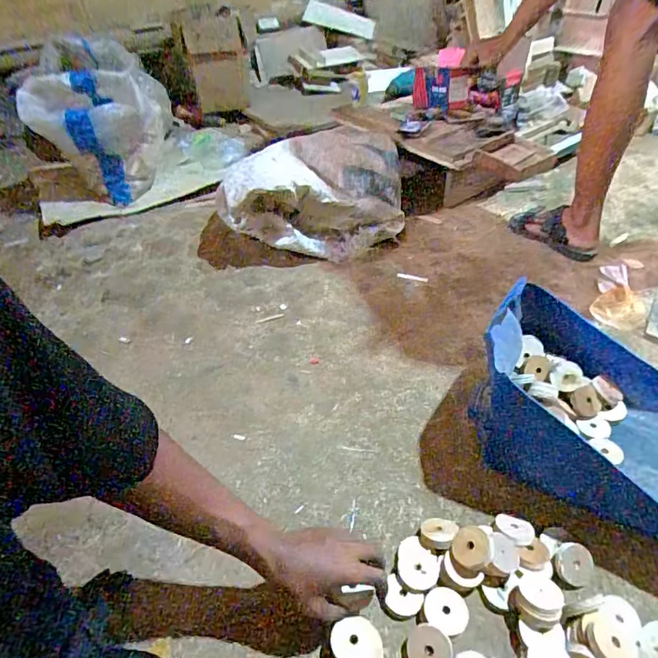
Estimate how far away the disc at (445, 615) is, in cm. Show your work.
Edges: (425, 596), (467, 625)
Physical span ~ 6.3 cm
Span in pixels = sqrt((467 - 425)**2 + (625 - 596)**2) = 51 px
Focal length ~ 470 px
Distance from the camera = focal length * physical span / span in pixels = 470 * 6.3 / 51 = 58.1 cm
